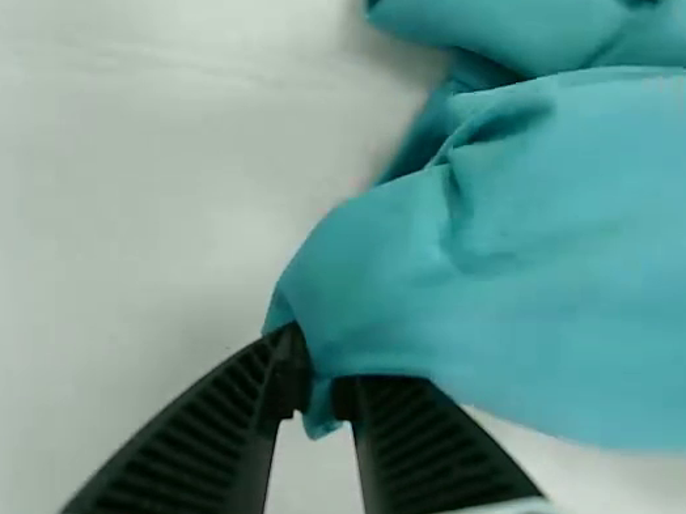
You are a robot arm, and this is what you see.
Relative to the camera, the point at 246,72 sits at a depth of 22.8 centimetres.
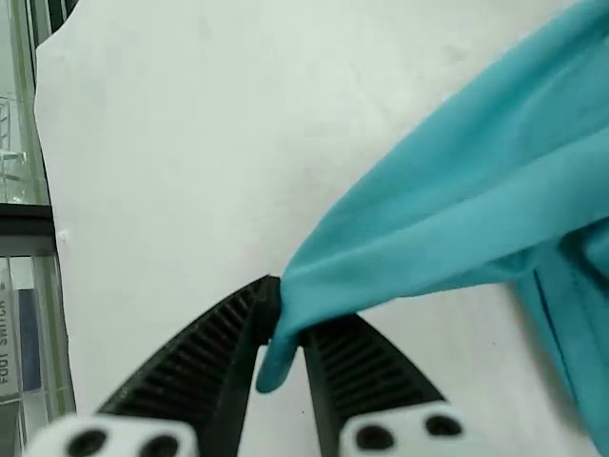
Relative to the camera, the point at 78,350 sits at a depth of 41.3 centimetres.
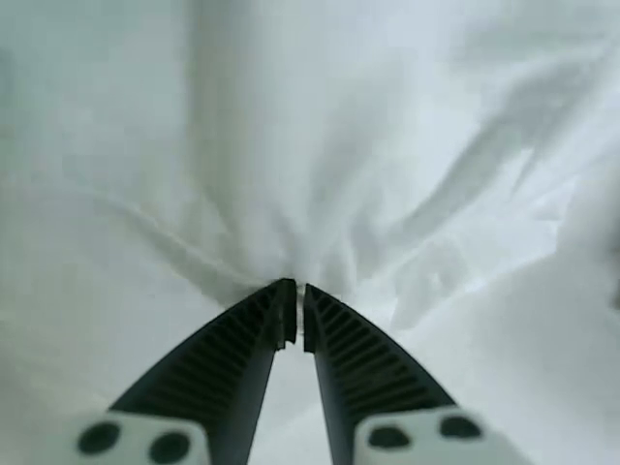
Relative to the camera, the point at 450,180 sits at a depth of 13.2 centimetres.
